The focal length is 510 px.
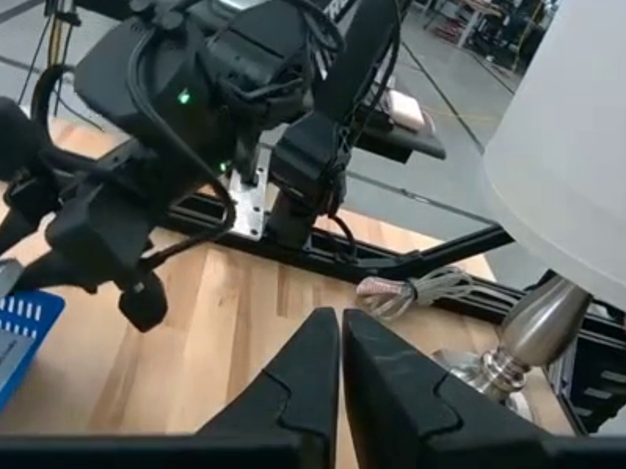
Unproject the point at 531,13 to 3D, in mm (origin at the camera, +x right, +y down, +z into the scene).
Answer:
(1922, -1955, 4559)

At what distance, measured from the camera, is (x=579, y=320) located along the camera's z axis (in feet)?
1.463

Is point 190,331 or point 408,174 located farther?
point 408,174

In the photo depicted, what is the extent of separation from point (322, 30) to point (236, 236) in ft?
0.939

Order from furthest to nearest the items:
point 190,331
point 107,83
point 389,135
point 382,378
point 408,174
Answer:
1. point 408,174
2. point 389,135
3. point 190,331
4. point 107,83
5. point 382,378

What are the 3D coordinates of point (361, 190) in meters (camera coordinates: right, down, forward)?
(0.241, -0.220, 2.570)

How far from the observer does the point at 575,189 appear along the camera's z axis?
318 mm

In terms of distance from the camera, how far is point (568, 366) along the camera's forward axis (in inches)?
25.56

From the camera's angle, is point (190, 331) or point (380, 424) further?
point (190, 331)

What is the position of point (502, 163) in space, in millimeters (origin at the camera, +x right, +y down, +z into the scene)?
(136, -51, 369)

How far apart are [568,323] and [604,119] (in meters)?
0.211

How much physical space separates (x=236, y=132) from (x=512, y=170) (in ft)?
0.637

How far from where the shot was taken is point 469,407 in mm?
65

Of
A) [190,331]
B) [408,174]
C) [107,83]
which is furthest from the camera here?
[408,174]

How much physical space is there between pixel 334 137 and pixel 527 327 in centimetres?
26.8

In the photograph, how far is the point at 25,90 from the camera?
2375mm

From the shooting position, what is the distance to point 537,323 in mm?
454

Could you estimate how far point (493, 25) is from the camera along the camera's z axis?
15.379ft

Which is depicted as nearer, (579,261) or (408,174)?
(579,261)

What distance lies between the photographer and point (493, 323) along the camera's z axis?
2.264 ft

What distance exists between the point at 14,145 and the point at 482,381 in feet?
1.502

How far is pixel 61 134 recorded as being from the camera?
66.4 cm

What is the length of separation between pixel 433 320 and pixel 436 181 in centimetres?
248.1
